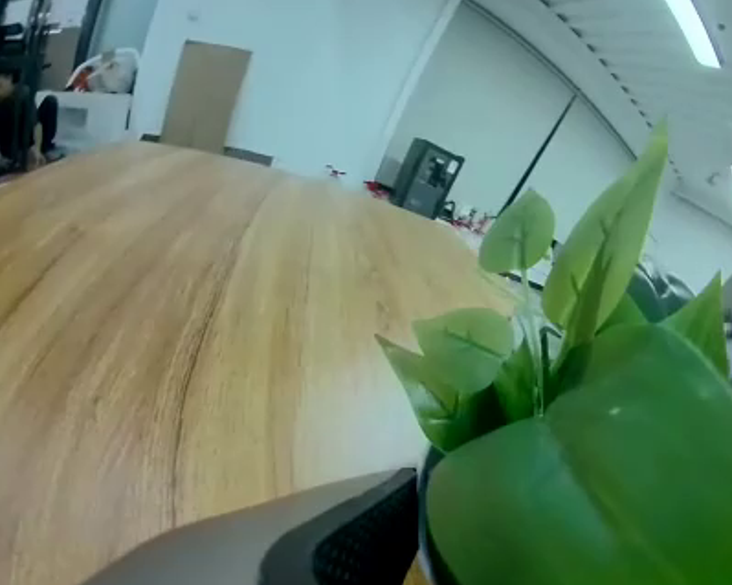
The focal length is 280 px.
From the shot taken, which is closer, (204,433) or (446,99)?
(204,433)

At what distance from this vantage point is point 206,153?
0.701 meters

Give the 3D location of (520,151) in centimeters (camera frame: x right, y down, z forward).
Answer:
(179.1, -179.9, 293.3)

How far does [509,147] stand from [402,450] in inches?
145.57

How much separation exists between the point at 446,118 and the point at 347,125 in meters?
1.057

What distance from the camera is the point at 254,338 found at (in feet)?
0.739

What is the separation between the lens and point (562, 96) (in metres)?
2.548

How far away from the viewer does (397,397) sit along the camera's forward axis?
0.218m

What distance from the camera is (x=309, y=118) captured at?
2469 millimetres

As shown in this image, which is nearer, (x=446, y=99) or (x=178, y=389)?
(x=178, y=389)

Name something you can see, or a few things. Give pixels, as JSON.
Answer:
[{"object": "leaves", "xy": [602, 494]}]

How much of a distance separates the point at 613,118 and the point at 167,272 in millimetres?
4736

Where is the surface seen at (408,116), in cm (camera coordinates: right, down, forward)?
(37.2, -183.1, 266.5)

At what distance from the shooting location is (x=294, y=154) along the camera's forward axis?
262.2cm

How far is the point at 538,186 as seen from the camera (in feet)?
10.521

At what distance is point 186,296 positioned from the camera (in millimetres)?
240

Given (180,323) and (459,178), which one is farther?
(459,178)

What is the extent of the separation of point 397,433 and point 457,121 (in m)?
3.351
